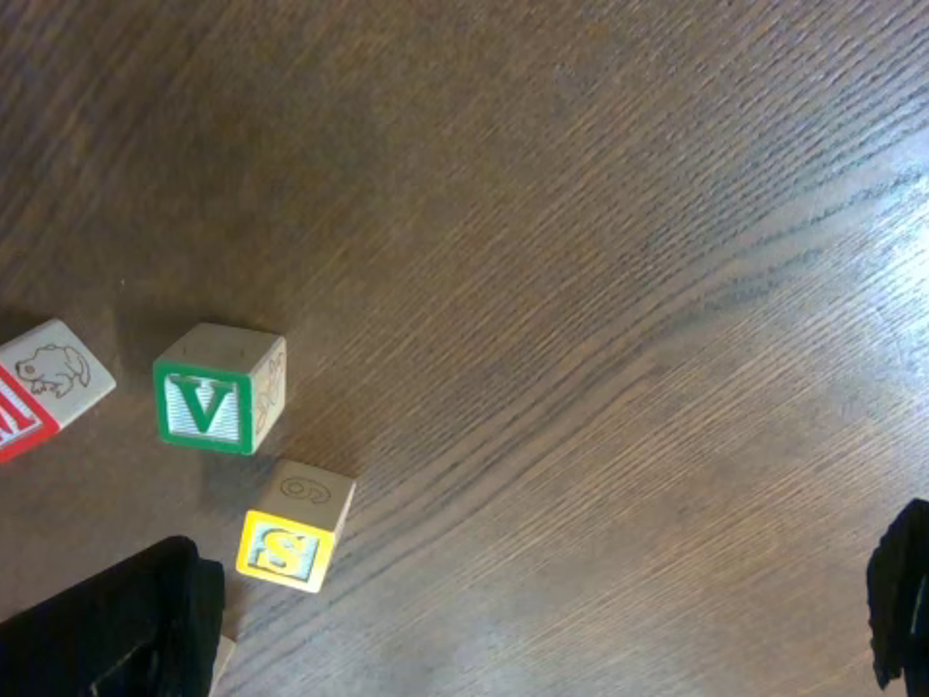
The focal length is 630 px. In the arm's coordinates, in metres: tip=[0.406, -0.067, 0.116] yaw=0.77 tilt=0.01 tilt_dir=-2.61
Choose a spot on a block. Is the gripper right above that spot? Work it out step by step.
Block: pixel (18, 395)
Spot straight below the gripper: (520, 298)
Gap right in the image ≈ -0.155 m
Gap up in the image ≈ -0.023 m
Image right, in the arm's axes = (cos(yaw), sin(yaw)) = (cos(0.77), sin(0.77)) = (0.718, 0.696)
Image up, in the arm's axes = (-sin(yaw), cos(yaw)) = (-0.696, 0.718)
Move = gap right × image right + gap up × image up = -0.155 × (0.718, 0.696) + (-0.023) × (-0.696, 0.718) = (-0.095, -0.124) m
Target = tip + move = (0.406, -0.067) + (-0.095, -0.124) = (0.311, -0.191) m
Length of the move = √((-0.095)² + (-0.124)²) = 0.156 m
Lined up (within 0.02 m)? 0.156 ≥ 0.02, so no
